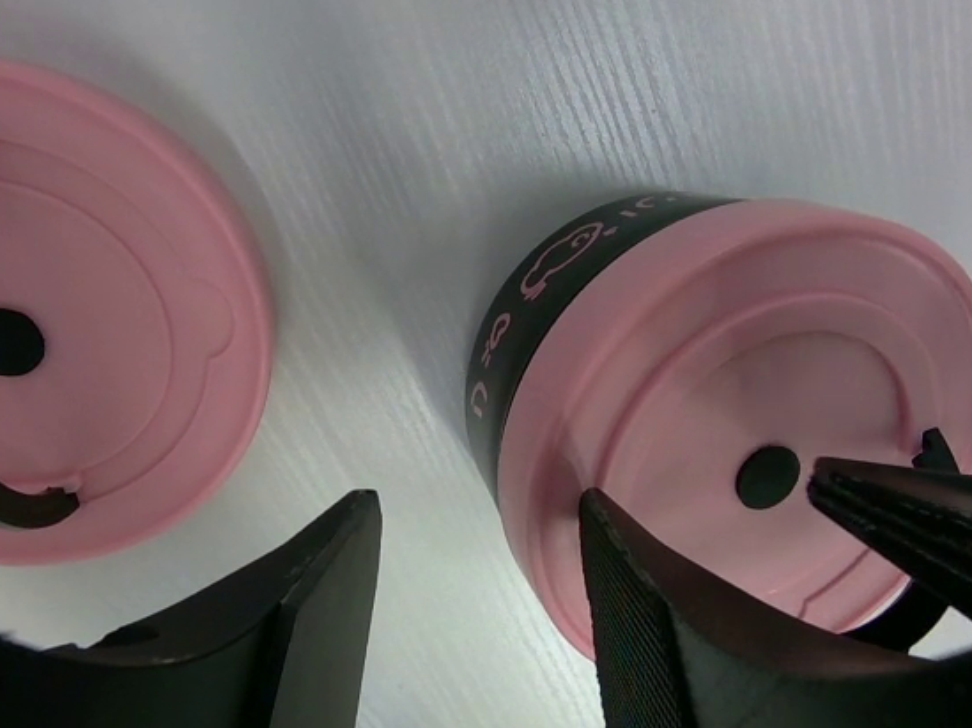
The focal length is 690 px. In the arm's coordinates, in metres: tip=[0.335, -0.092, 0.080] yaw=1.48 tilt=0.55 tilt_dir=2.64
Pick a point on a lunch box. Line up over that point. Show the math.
Lunch box: pixel (551, 303)
Where the gripper would land: (421, 404)
Offset right in the picture ≈ 0.024 m
Offset up in the picture ≈ 0.038 m
Picture right, in the arm's axes = (cos(yaw), sin(yaw)) = (cos(1.48), sin(1.48)) = (0.091, 0.996)
Picture up, in the arm's axes = (-sin(yaw), cos(yaw)) = (-0.996, 0.091)
Move = offset right * picture right + offset up * picture up = 0.024 * (0.091, 0.996) + 0.038 * (-0.996, 0.091) = (-0.036, 0.027) m
New position = tip + move = (0.335, -0.092) + (-0.036, 0.027) = (0.299, -0.065) m
Length of the move = sqrt((-0.036)^2 + 0.027^2) = 0.045 m
Lined up already (within 0.02 m)? 0.045 >= 0.02, so no
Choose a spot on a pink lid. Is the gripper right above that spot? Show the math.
Pink lid: pixel (742, 374)
Where the gripper would land: (421, 404)
Offset right in the picture ≈ 0.057 m
Offset up in the picture ≈ 0.026 m
Picture right, in the arm's axes = (cos(yaw), sin(yaw)) = (cos(1.48), sin(1.48)) = (0.091, 0.996)
Picture up, in the arm's axes = (-sin(yaw), cos(yaw)) = (-0.996, 0.091)
Move = offset right * picture right + offset up * picture up = 0.057 * (0.091, 0.996) + 0.026 * (-0.996, 0.091) = (-0.021, 0.059) m
New position = tip + move = (0.335, -0.092) + (-0.021, 0.059) = (0.314, -0.033) m
Length of the move = sqrt((-0.021)^2 + 0.059^2) = 0.063 m
Lined up (within 0.02 m)? 0.063 >= 0.02, so no
